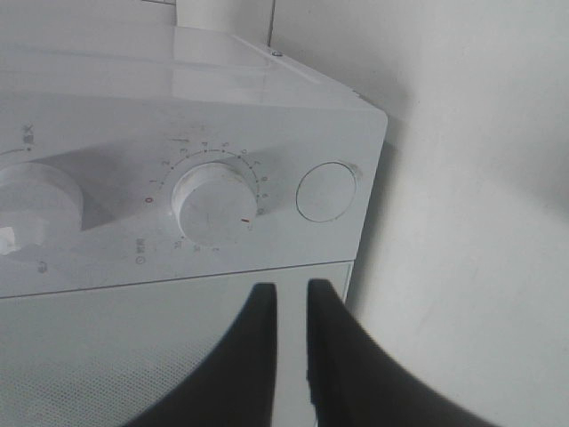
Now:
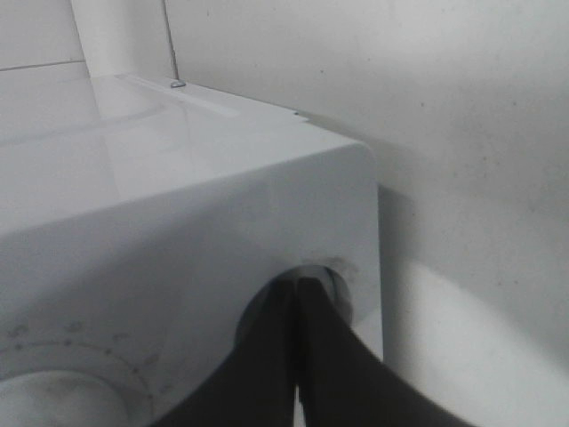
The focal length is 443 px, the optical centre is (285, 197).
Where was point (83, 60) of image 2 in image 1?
[173, 4]
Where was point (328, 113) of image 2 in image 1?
[370, 96]
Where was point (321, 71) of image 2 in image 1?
[373, 71]
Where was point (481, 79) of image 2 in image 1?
[444, 96]
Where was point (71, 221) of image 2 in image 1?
[257, 107]
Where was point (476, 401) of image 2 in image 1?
[402, 256]
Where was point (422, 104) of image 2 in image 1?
[418, 102]
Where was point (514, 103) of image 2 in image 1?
[453, 110]
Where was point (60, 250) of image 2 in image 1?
[250, 117]
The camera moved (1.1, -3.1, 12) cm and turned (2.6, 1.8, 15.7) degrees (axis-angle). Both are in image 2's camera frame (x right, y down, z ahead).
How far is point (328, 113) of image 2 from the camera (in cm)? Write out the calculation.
In image 1: (370, 96)
Lens distortion: small
Without the rotation = (370, 96) rotated by (-2.6, -1.8, -15.7) degrees = (328, 100)
Shift in y = 100 - 113 = -13 px
Pixels from centre = 100 - 197 = -97 px
Depth = (focal length × move down - pixels from centre × move ahead) / shift = (443 × (-3.1) - (-97) × 12) / (-13) = (-1373.3 - (-1164)) / (-13) = -209.3 / (-13) = 16.1 cm
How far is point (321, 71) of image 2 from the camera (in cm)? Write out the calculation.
In image 1: (373, 71)
Lens distortion: small
Without the rotation = (373, 71) rotated by (-2.6, -1.8, -15.7) degrees = (324, 76)
Shift in y = 76 - 71 = 5 px, too small to triangulate
Depth by eye ≈ 15.8 cm
